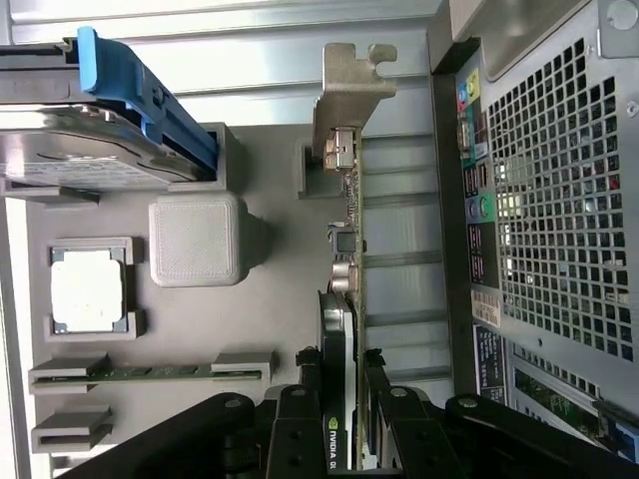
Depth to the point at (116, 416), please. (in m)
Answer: 0.257 m
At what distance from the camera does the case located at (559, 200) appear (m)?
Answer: 0.154 m
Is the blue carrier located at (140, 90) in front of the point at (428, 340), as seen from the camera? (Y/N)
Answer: Y
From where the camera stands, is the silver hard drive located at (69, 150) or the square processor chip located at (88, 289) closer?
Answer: the silver hard drive
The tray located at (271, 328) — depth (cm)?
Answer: 25.8 cm
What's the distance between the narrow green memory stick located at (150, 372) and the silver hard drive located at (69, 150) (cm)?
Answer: 15.6 cm
